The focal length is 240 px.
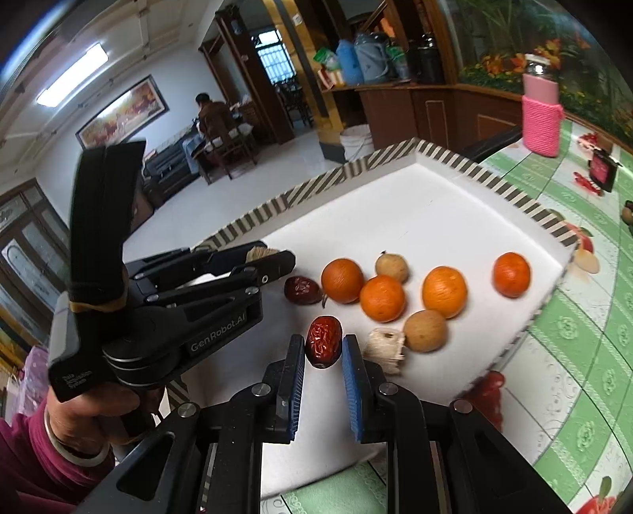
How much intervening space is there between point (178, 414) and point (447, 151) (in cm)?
30.5

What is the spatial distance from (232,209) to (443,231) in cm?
228.5

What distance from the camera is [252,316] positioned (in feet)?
0.397

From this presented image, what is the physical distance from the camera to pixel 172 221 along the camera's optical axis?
2.677m

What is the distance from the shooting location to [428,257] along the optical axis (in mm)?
185

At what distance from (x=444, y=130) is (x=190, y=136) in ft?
11.894

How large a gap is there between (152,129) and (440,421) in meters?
5.216

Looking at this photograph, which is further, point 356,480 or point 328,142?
point 328,142

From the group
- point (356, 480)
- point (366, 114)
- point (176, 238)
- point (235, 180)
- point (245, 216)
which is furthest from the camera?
point (235, 180)

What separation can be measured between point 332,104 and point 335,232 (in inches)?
76.01

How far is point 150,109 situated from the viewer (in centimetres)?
283.7

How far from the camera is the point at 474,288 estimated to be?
156 millimetres

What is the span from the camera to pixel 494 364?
0.402 ft

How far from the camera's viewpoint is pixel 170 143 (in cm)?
342.3

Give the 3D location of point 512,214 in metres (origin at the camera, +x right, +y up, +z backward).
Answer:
(0.186, 0.065, -0.173)

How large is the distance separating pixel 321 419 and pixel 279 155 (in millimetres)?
3199

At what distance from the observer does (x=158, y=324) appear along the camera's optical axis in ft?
0.289

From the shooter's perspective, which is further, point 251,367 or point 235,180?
point 235,180

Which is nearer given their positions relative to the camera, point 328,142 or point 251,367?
point 251,367

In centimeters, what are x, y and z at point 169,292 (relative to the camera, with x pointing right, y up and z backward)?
(-7.9, -0.6, -11.2)

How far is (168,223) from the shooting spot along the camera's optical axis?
2.697m

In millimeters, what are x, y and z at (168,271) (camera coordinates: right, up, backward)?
(-104, 7, -147)

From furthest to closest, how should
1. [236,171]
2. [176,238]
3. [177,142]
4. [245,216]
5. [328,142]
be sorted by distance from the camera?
[177,142] → [236,171] → [176,238] → [328,142] → [245,216]
